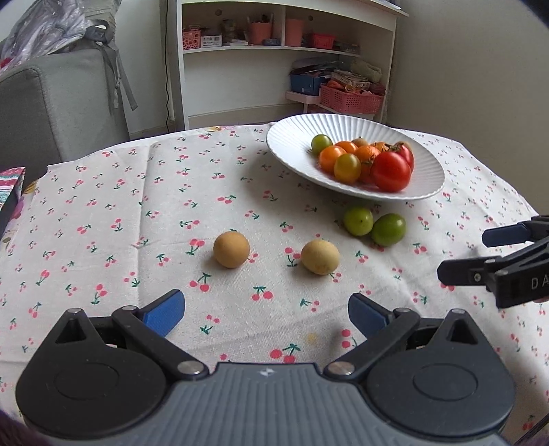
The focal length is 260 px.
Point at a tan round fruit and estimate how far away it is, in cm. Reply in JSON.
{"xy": [231, 246], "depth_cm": 17.3}
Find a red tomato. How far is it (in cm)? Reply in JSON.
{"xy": [389, 171], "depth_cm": 21.2}
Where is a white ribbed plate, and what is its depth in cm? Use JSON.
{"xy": [288, 138], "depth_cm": 28.7}
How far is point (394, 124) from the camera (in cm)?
115.7
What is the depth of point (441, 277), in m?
0.149
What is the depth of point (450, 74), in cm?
73.7
